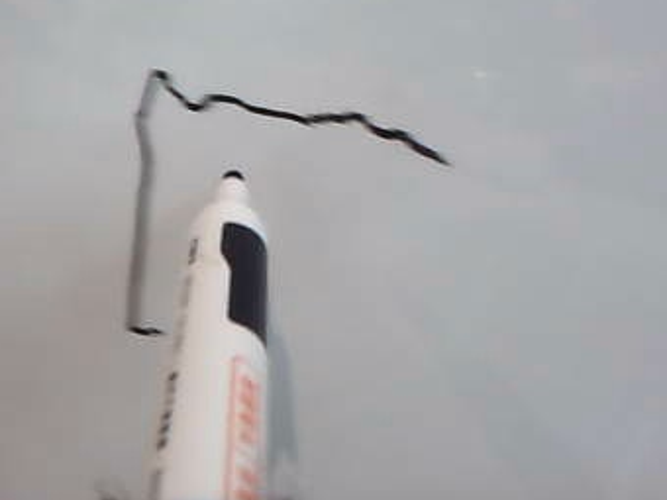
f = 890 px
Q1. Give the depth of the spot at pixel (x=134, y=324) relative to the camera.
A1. It's roughly 265 millimeters from the lens.

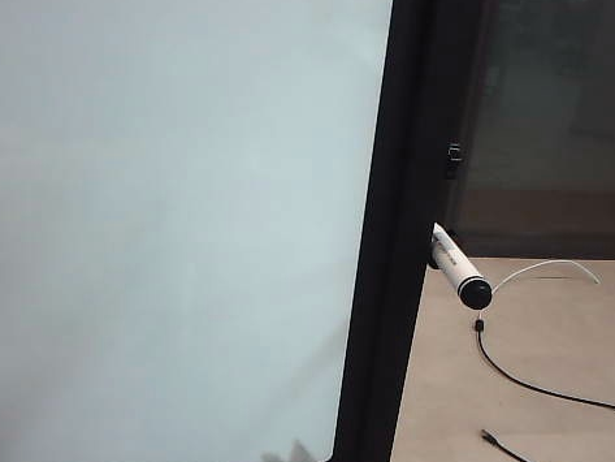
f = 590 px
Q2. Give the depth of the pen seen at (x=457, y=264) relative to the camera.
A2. It's roughly 290 millimeters from the lens.

